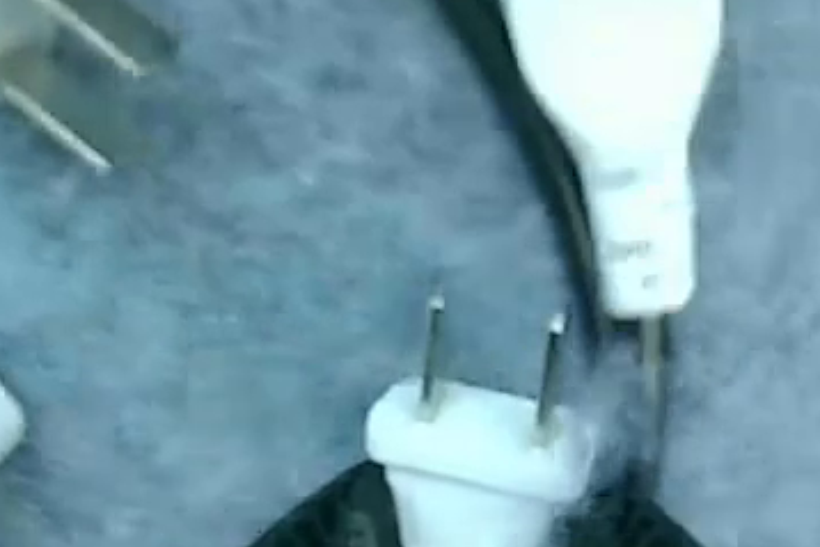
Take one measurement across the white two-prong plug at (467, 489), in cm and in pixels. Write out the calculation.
Physical size ~ 2.2 cm
Edges: (367, 438), (548, 531)
Size in the image = sqrt((548 - 367)**2 + (531 - 438)**2) = 203 px
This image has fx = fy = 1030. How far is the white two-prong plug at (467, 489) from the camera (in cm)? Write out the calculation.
Depth = focal length * physical size / size in the image = 1030 * 2.2 / 203 = 11.2 cm
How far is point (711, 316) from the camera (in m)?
0.114
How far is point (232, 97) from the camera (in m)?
0.106
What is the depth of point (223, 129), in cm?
10.8
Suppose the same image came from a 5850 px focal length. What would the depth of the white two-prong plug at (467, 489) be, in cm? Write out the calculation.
Depth = focal length * physical size / size in the image = 5850 * 2.2 / 203 = 63.4 cm
